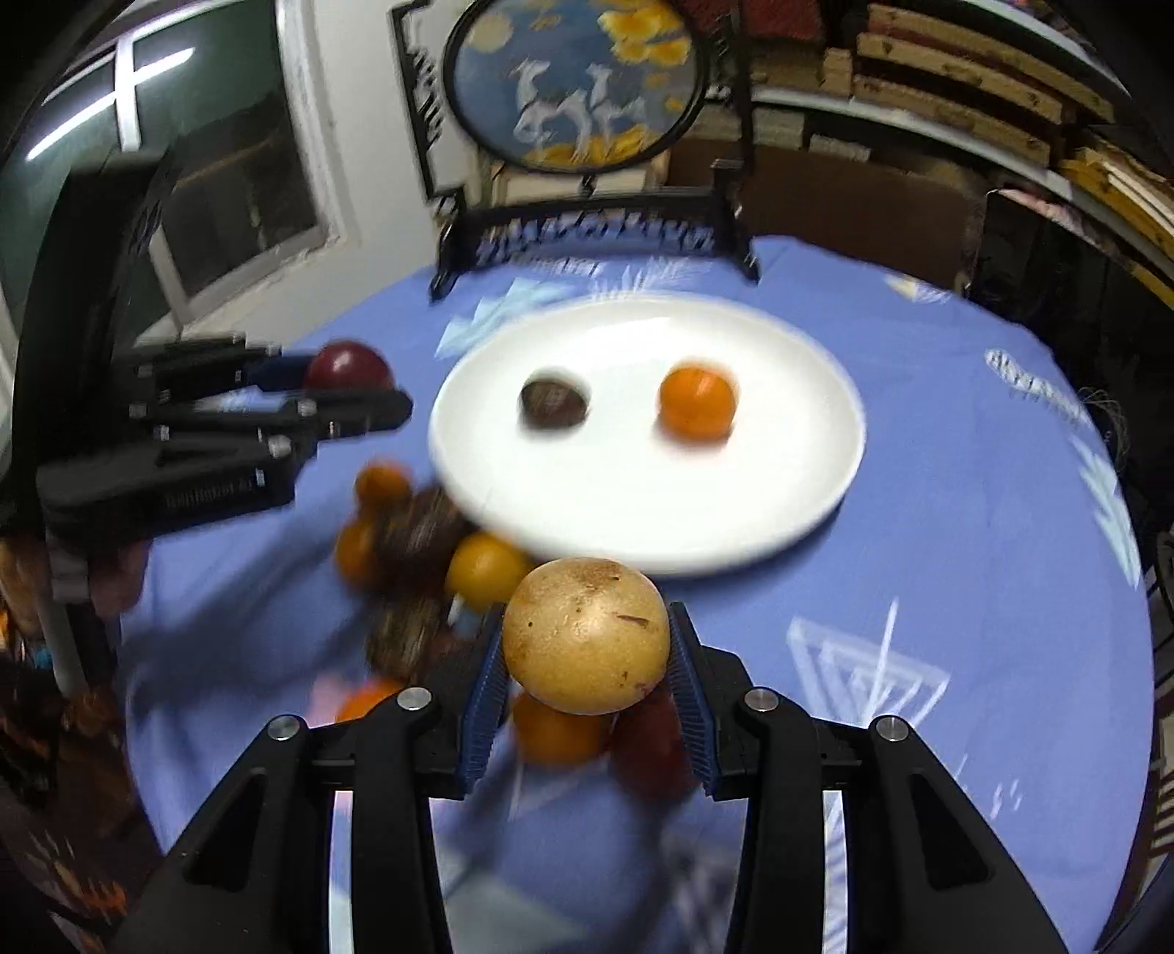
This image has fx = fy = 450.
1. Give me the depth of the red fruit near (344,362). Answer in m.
Around 0.149 m
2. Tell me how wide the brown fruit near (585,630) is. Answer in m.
Around 0.039 m
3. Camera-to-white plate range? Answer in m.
Around 0.239 m
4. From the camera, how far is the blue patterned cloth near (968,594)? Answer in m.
Around 0.171 m
